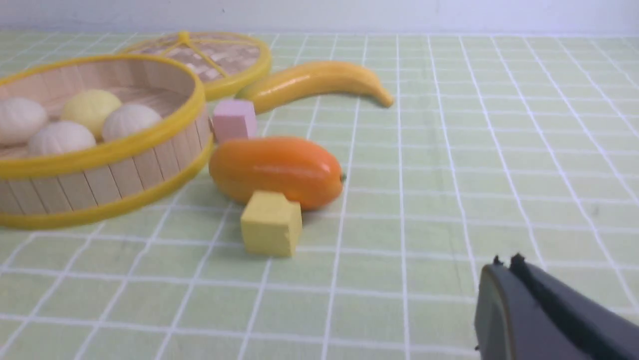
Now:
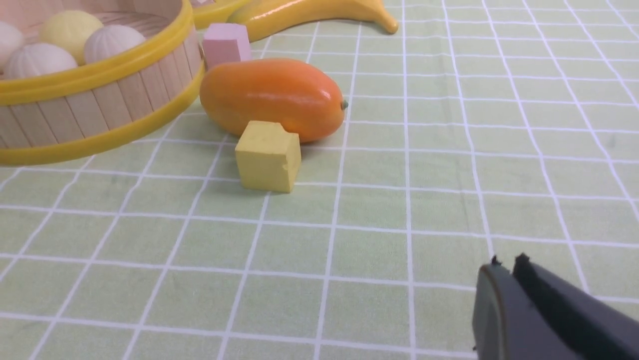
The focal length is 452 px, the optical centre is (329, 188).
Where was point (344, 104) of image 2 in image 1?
[343, 176]
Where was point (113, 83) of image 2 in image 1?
[129, 155]
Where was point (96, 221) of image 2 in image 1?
[105, 285]
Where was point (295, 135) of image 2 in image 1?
[297, 205]
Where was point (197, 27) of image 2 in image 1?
[208, 100]
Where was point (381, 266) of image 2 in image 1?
[378, 330]
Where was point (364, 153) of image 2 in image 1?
[361, 219]
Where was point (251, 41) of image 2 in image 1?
[257, 114]
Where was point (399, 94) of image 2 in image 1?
[395, 164]
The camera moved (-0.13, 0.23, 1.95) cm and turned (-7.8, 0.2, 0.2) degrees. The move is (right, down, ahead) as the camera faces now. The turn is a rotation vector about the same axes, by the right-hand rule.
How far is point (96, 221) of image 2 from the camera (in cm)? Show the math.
In image 1: (105, 285)
Lens distortion: small
Without the rotation = (105, 285) rotated by (7.8, -0.2, -0.2) degrees = (108, 223)
Parallax in x = 108 - 96 = 12 px
Pixels from centre = 108 - 329 = -221 px
Depth = (focal length * move right - pixels from centre * move ahead) / parallax = (452 * (-0.13) - (-221) * 1.95) / 12 = (-58.76 - (-430.95)) / 12 = 372.19 / 12 = 31.0 cm
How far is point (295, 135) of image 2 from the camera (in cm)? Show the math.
In image 1: (297, 205)
Lens distortion: small
Without the rotation = (297, 205) rotated by (7.8, -0.2, -0.2) degrees = (295, 143)
Parallax in y = 143 - 135 = 8 px, too small to triangulate
Estimated depth ≈ 31.3 cm
